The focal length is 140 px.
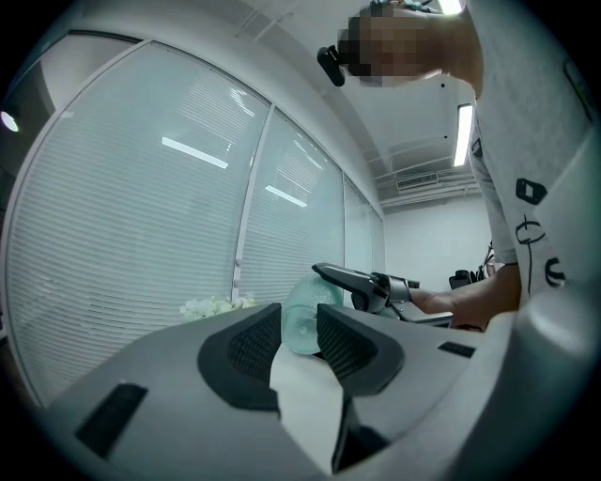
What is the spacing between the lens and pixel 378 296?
17.7 centimetres

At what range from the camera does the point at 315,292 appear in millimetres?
171

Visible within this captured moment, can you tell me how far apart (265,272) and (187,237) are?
16.78 inches

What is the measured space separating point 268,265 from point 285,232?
0.799 feet

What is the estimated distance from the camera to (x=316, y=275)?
0.644ft

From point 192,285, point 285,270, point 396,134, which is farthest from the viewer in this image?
point 396,134

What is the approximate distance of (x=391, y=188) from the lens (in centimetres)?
319.6

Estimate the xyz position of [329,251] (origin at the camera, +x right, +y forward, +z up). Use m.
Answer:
(0.259, 1.250, -0.102)

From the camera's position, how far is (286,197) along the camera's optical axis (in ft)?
3.073

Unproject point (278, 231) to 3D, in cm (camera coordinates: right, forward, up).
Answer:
(-13.4, 85.7, 5.2)

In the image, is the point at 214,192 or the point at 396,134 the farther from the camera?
the point at 396,134

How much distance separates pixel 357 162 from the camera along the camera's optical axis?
7.204ft

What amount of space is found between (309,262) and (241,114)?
1135 mm

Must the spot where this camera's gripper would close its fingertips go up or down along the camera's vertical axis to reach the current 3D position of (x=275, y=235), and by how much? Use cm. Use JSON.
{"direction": "up", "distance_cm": 8.2}

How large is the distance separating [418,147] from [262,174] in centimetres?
318.4

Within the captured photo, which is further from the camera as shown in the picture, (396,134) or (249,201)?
(396,134)

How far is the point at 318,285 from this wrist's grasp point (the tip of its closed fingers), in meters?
0.073

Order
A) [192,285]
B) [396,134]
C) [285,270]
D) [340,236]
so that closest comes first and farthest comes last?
1. [192,285]
2. [285,270]
3. [340,236]
4. [396,134]

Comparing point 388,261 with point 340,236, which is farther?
point 388,261

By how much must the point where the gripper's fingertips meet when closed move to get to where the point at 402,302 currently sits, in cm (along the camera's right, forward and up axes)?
(12.3, 4.0, -2.8)

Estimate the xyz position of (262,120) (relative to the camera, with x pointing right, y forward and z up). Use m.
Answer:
(-0.270, 0.816, 0.856)

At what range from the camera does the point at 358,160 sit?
2.274 metres

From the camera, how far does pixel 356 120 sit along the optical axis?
193.6 centimetres

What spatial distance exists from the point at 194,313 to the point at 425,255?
3.885 metres

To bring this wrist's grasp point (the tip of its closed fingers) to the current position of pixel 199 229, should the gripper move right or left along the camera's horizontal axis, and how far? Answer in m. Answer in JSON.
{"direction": "left", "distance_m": 0.442}

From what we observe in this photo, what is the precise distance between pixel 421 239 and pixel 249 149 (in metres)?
3.775

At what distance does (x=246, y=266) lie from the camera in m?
0.682
